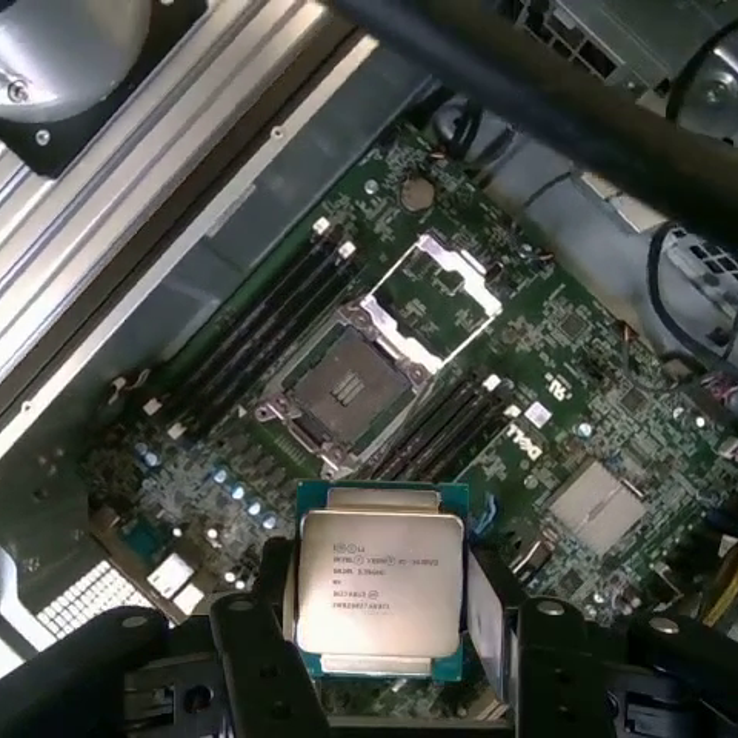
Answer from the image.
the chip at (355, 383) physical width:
2.2 inches
